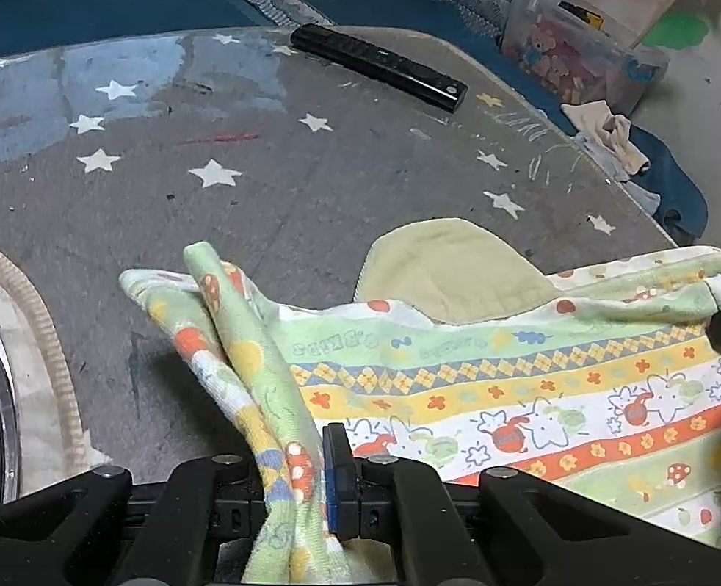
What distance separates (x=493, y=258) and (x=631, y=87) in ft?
4.29

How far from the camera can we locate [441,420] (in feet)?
0.67

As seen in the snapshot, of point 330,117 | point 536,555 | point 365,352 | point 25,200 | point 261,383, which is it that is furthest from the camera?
point 330,117

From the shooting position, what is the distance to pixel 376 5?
5.186 feet

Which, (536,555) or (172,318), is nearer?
(536,555)

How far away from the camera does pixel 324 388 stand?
0.19 metres

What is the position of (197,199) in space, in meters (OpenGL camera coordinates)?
(-0.090, 0.053, -0.293)

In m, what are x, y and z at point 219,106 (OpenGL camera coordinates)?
(-0.099, 0.135, -0.366)

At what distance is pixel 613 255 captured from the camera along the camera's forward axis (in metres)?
0.37

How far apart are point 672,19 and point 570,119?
0.40m

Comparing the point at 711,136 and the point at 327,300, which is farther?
the point at 711,136

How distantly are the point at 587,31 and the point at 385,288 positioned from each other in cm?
131.6

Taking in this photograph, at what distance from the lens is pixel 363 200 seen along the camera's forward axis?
33.0cm

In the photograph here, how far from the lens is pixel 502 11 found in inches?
58.21

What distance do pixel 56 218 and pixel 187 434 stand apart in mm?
145

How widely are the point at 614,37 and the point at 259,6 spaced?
1006mm

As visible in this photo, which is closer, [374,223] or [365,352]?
[365,352]

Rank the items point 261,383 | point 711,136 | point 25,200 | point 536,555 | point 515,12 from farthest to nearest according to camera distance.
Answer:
point 515,12 > point 711,136 > point 25,200 > point 261,383 > point 536,555

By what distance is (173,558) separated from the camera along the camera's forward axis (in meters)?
0.07

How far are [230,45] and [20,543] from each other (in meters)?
0.46

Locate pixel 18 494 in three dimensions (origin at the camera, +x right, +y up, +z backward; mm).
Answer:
(-127, -76, -165)

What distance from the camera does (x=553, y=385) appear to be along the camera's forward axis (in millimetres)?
227

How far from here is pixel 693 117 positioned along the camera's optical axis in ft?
4.16
